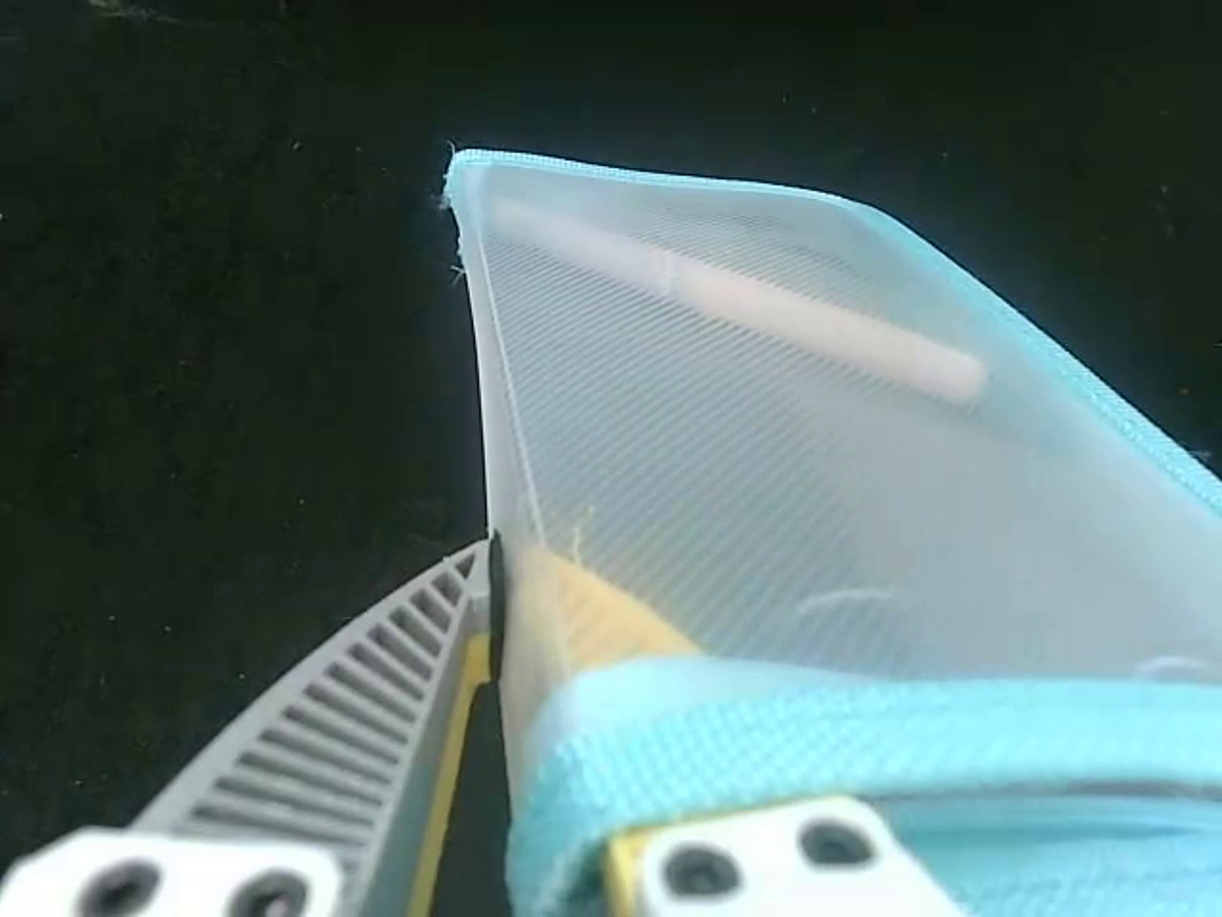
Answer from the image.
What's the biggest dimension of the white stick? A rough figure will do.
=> 15 centimetres
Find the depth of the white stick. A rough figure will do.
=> 26 centimetres
